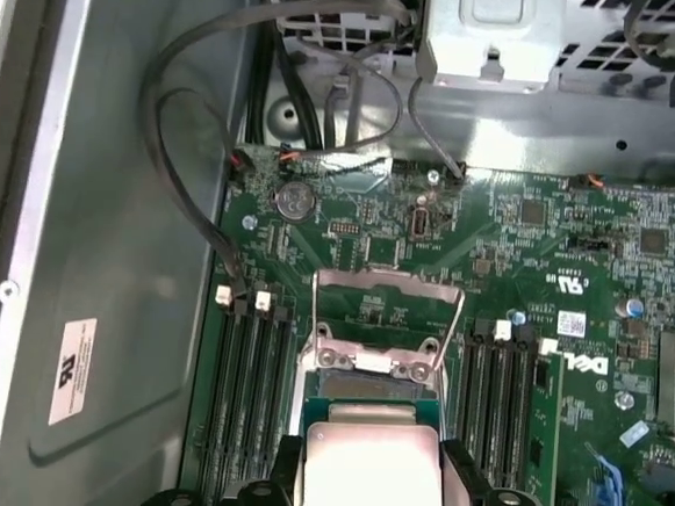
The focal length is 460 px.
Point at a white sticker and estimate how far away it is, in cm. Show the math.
Pixel: (77, 370)
Opposite edges: (64, 419), (81, 321)
Size in the image = √((81 - 64)² + (419 - 321)²) = 99 px
True size ≈ 3.0 cm
Distance = focal length × true size / size in the image = 460 × 3.0 / 99 = 13.9 cm
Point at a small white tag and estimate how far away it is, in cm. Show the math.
Pixel: (571, 324)
Opposite edges: (556, 322), (585, 325)
Size in the image = √((585 - 556)² + (325 - 322)²) = 29 px
True size ≈ 1.4 cm
Distance = focal length × true size / size in the image = 460 × 1.4 / 29 = 22.2 cm
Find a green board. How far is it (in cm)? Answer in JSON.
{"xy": [541, 251], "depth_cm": 23.2}
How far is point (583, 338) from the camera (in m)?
0.224
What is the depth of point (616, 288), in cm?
22.6
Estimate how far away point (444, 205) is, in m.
0.241
